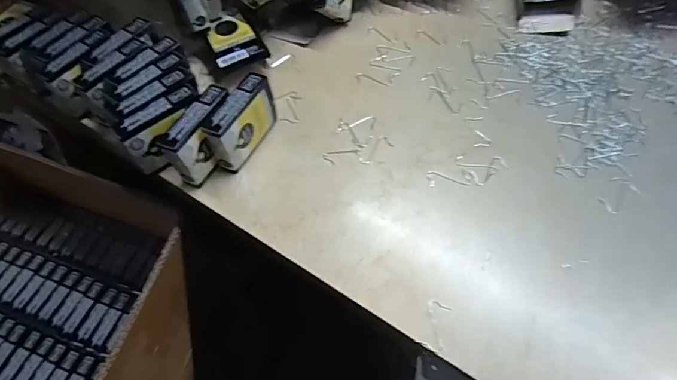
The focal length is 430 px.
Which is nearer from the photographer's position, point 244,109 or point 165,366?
point 244,109

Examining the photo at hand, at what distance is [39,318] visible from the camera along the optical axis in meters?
0.50

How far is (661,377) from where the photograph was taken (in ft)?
0.92

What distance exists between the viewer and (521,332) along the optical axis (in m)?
0.30

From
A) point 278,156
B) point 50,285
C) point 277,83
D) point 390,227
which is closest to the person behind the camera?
point 390,227

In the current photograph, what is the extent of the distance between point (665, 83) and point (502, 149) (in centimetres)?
18.2

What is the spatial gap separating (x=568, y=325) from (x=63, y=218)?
0.58 meters

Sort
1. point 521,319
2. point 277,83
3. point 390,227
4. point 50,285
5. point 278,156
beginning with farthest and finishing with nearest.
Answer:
point 50,285 > point 277,83 > point 278,156 > point 390,227 > point 521,319

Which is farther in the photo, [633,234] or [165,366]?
[165,366]

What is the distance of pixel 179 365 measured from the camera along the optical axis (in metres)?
0.47

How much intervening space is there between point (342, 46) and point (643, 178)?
310 millimetres

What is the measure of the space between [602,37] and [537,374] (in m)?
0.36

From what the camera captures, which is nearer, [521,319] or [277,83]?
[521,319]

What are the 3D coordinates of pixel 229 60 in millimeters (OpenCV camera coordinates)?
(-110, -132, 438)

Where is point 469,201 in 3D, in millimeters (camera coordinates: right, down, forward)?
(109, 10, 360)

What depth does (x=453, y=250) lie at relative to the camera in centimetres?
33.7

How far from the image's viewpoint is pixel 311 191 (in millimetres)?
378

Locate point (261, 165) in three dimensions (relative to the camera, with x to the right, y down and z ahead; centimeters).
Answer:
(-7.0, -2.2, 39.2)

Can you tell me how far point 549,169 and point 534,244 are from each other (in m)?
0.07

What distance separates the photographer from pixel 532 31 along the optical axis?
0.46 meters

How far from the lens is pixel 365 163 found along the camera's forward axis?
1.269 feet

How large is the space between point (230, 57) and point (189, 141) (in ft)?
0.43

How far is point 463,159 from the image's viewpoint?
382 millimetres
